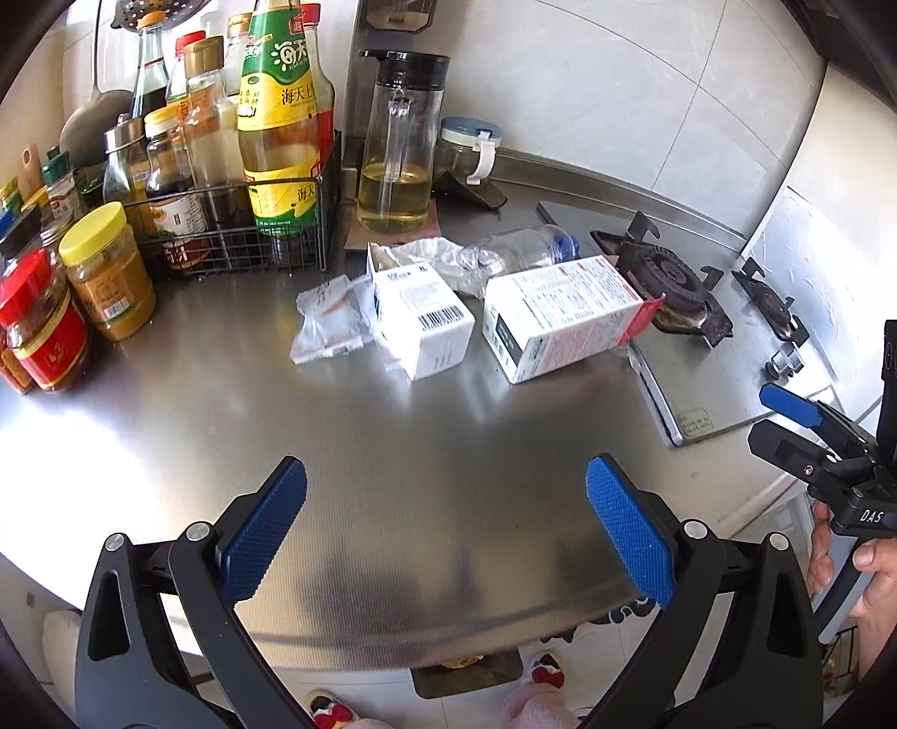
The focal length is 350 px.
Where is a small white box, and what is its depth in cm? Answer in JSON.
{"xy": [424, 319], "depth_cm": 21.8}
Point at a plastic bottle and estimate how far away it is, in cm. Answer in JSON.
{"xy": [527, 247], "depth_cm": 26.6}
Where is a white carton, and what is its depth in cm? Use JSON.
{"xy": [557, 316], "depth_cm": 21.8}
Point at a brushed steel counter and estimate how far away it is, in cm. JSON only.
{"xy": [392, 437], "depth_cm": 21.3}
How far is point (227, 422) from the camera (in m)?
0.19
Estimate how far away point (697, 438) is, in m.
0.25
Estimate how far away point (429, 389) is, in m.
0.24
